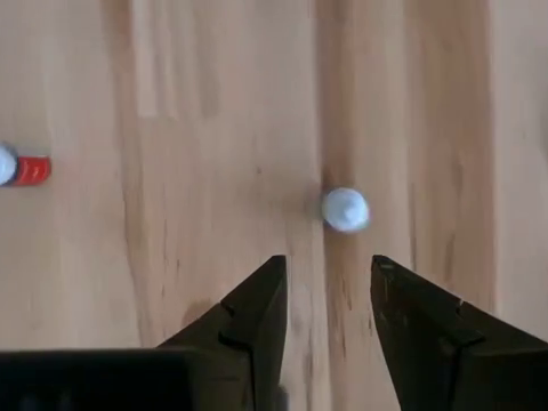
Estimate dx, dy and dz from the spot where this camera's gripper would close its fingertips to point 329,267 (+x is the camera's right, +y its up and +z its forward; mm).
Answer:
(11, -12, 78)

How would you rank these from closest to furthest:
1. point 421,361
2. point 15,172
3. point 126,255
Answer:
point 421,361
point 15,172
point 126,255

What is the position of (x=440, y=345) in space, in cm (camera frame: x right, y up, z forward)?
(2.9, -2.4, 6.2)

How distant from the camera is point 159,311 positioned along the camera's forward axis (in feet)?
0.623

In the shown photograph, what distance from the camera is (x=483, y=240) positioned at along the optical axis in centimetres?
18.3

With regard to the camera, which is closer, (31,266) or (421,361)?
(421,361)

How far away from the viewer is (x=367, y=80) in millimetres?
180

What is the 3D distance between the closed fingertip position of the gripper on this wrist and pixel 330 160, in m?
0.087

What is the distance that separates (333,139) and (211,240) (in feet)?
0.258

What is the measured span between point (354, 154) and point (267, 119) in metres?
0.046

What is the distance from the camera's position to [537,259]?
0.600ft

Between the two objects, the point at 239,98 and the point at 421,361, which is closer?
the point at 421,361

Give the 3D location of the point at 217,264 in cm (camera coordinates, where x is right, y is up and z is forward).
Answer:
(-2.8, -2.9, 18.8)

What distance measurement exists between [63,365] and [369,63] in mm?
180

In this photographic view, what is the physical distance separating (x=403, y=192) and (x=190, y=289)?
118 millimetres

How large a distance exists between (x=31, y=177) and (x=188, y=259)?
0.080 meters

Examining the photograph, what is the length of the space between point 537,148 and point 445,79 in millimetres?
59

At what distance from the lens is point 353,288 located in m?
0.187

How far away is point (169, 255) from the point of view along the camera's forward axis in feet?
0.618

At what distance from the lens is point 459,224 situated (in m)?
0.183

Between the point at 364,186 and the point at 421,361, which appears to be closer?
the point at 421,361

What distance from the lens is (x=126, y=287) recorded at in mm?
190

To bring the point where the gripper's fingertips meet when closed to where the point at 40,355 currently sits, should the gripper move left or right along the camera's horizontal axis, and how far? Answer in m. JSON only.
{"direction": "left", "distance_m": 0.040}

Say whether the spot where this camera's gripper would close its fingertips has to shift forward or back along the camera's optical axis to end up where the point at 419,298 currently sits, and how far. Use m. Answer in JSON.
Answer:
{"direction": "back", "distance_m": 0.034}

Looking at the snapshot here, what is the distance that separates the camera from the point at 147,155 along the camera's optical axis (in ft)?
0.610

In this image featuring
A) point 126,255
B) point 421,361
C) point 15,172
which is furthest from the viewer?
point 126,255

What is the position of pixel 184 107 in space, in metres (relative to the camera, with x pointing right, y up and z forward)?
(-0.043, 0.048, 0.184)
